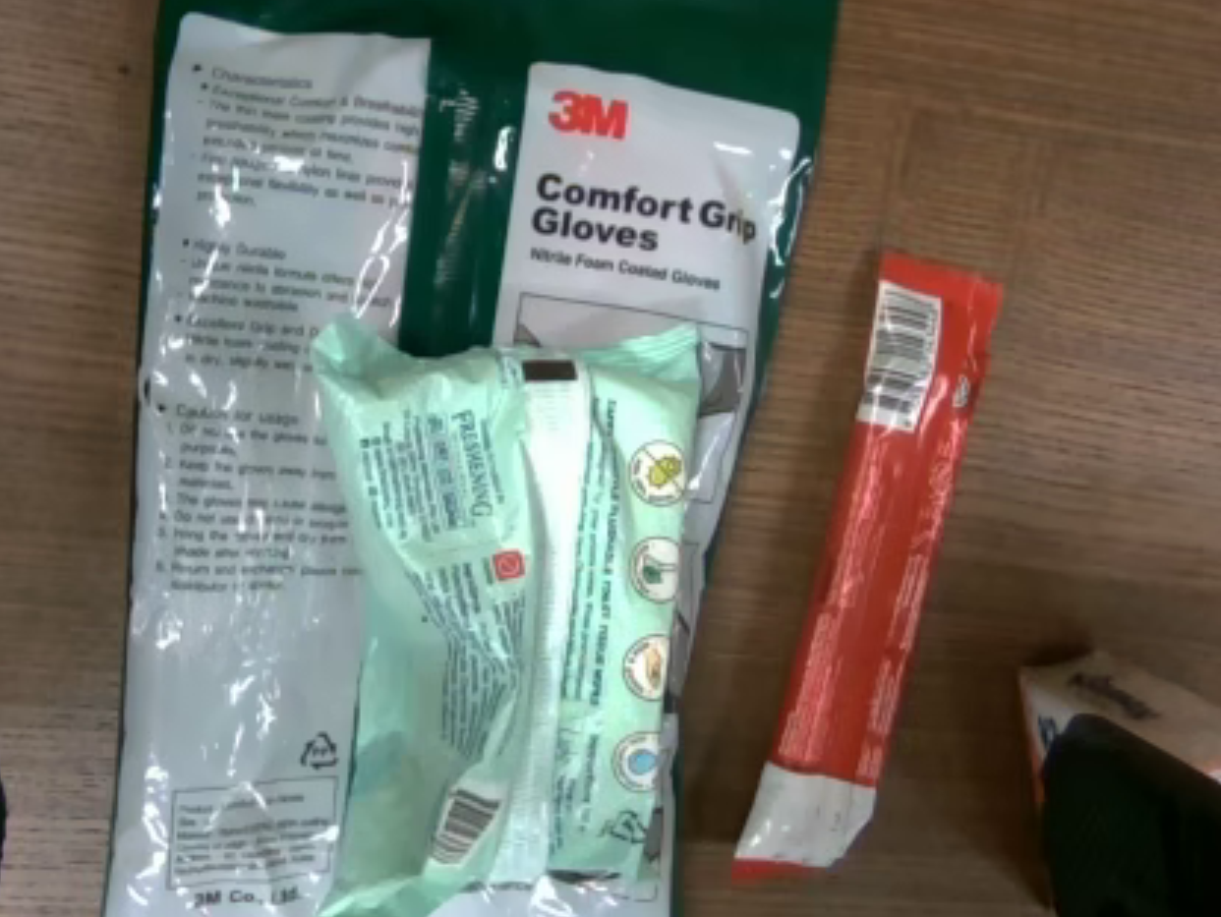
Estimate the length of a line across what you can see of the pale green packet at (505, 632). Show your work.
Real size ~ 10.9 cm
Opposite edges: (505, 349), (505, 880)
Size in the image = 880 - 349 = 531 px
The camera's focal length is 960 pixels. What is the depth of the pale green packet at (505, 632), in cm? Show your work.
Depth = focal length * real size / size in the image = 960 * 10.9 / 531 = 19.7 cm
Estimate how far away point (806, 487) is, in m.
0.230
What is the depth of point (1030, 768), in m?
0.248
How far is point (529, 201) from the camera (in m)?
0.198
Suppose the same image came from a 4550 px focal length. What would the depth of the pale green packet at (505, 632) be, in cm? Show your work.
Depth = focal length * real size / size in the image = 4550 * 10.9 / 531 = 93.4 cm
